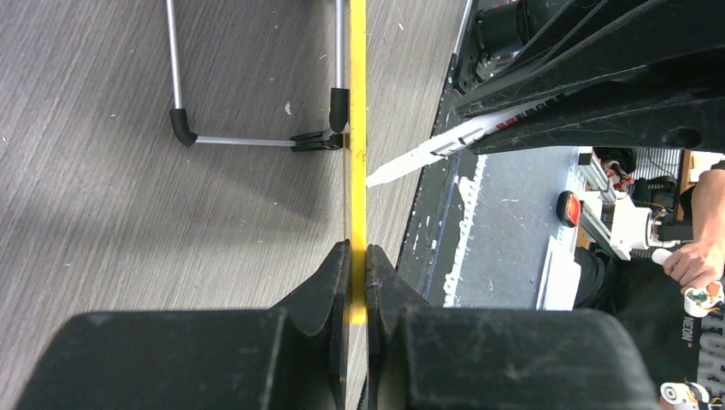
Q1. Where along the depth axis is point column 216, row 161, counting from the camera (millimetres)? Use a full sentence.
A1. The distance from the camera to point column 216, row 161 is 281mm.

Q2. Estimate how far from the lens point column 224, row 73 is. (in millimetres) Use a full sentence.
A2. The z-distance from the camera to point column 224, row 73 is 282mm.

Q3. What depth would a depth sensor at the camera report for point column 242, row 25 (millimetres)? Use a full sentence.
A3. The z-distance from the camera to point column 242, row 25 is 289mm.

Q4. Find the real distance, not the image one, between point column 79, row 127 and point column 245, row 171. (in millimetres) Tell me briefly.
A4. Straight-line distance, point column 79, row 127 to point column 245, row 171: 110mm.

